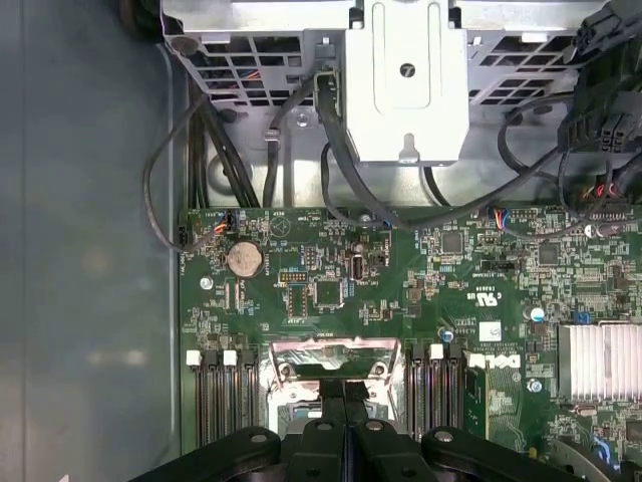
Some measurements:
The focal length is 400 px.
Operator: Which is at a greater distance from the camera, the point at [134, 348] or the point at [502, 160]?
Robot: the point at [502, 160]
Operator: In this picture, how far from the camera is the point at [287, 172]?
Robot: about 25.4 cm
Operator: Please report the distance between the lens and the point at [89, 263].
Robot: about 14.9 cm
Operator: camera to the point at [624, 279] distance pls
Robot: about 23.7 cm
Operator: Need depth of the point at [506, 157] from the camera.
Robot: about 22.8 cm
